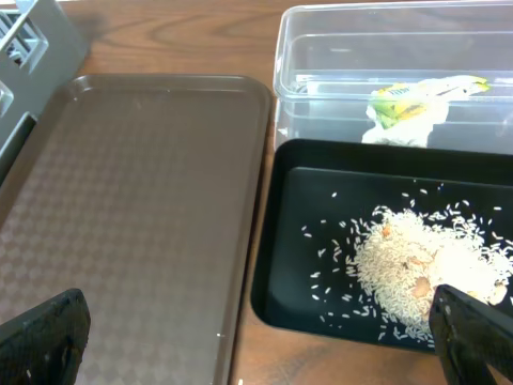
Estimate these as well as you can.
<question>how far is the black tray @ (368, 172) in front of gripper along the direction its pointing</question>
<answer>Roughly 11.0 in.</answer>
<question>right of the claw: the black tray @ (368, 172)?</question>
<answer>Yep.</answer>
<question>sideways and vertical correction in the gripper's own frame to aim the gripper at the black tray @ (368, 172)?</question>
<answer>Right: 4.9 in, then down: 2.6 in.</answer>
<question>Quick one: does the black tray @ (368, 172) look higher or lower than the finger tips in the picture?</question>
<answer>Higher.</answer>
